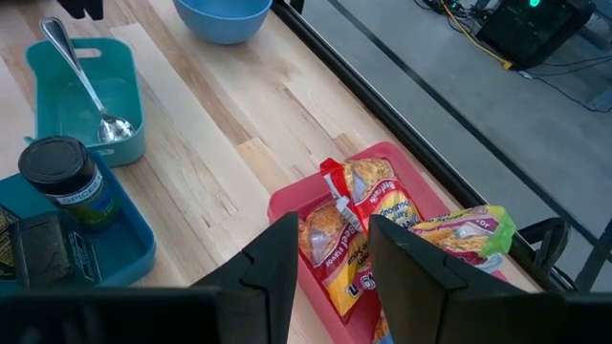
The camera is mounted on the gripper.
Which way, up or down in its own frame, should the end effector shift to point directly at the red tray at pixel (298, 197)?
In the gripper's frame, the vertical direction toward the red tray at pixel (298, 197) is down.
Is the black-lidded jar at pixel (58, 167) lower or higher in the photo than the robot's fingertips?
The black-lidded jar at pixel (58, 167) is higher in the photo.
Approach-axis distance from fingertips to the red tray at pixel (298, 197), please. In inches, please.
Approx. 8.2 in.
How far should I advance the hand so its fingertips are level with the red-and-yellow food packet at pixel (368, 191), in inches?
About 7.9 in along the axis.
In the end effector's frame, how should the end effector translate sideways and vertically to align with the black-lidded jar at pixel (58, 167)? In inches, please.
Aligning the claw with the black-lidded jar at pixel (58, 167) in the gripper's own frame takes 7.9 in to the left and 0.9 in down.
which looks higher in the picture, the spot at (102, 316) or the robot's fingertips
In the picture, the robot's fingertips appear higher than the spot at (102, 316).
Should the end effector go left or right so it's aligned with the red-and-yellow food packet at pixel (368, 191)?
Pretty sure it's right.
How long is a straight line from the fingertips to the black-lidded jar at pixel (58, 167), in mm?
That's about 238 mm.
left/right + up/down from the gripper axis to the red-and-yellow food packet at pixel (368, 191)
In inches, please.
You'd move 2.1 in to the right and 3.0 in down.
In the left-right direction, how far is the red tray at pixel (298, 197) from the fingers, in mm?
Close to 19 mm to the left.
